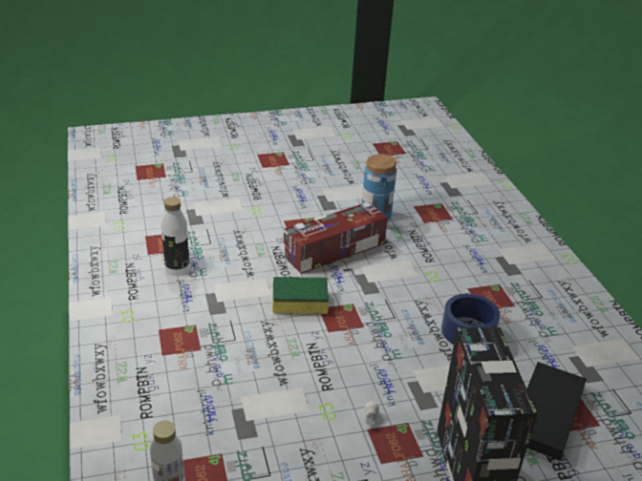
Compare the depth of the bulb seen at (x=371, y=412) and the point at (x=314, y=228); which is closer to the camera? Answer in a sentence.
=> Looking at the bulb seen at (x=371, y=412) and the point at (x=314, y=228), the camera sits closer to the bulb seen at (x=371, y=412).
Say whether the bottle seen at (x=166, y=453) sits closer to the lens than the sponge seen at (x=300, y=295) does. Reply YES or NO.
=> YES
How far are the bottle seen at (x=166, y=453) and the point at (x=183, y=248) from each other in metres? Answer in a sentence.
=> Measured point to point, the bottle seen at (x=166, y=453) and the point at (x=183, y=248) are 0.50 m apart.
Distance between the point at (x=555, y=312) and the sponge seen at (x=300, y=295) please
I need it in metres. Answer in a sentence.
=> Measured in 3D, the distance from the point at (x=555, y=312) to the sponge seen at (x=300, y=295) is 0.47 m.
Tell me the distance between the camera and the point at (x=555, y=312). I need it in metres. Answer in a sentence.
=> The picture puts the point at (x=555, y=312) at a depth of 1.46 m.
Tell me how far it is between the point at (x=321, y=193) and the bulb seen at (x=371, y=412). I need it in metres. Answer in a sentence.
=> The estimated distance from the bulb seen at (x=371, y=412) to the point at (x=321, y=193) is 0.66 m.
